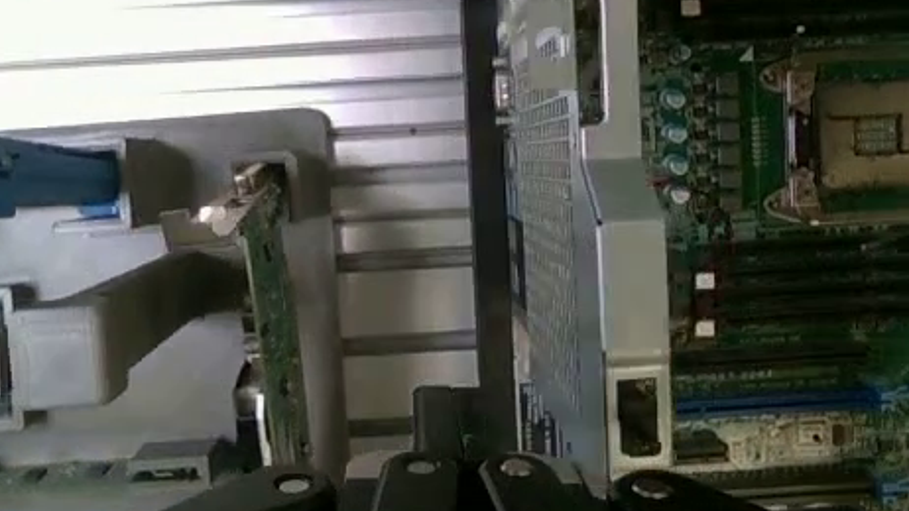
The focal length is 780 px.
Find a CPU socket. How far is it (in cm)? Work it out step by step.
Pixel: (880, 116)
Edges: (868, 52), (874, 221)
Size in the image = √((874 − 868)² + (221 − 52)²) = 169 px
Actual size ≈ 7.4 cm
Distance = focal length × actual size ÷ size in the image = 780 × 7.4 ÷ 169 = 34.2 cm
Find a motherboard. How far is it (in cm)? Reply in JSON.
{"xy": [833, 71], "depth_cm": 33.7}
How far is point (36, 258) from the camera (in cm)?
35.5
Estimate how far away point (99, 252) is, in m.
0.355
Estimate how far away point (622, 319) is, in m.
0.191
